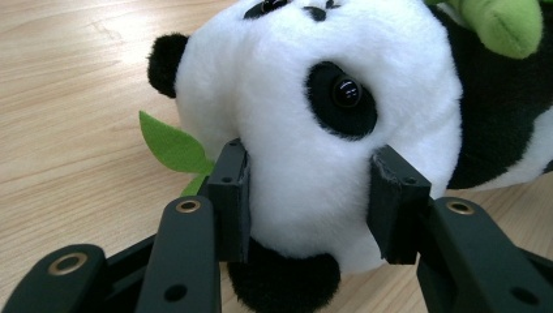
What's the camera depth reading for the green leaf at pixel <171, 144>? Roughly is fine. Say it as you would aloud.
thirteen centimetres
What's the camera depth reading for the panda plush at pixel <313, 123>? Roughly is fine. Say it as you would aloud.
eight centimetres
What's the camera depth reading for the surface at <168, 181>? Roughly is fine. Say it as you would aloud.
sixteen centimetres
What's the camera depth reading for the surface at <141, 164>? Roughly is fine. Say it as you would aloud.
sixteen centimetres
What's the camera depth reading for the surface at <172, 71>? Roughly is fine. Say it as you would aloud.
eleven centimetres
What's the camera depth reading for the surface at <85, 251>? Roughly is fine. Say it as you would aloud.
six centimetres
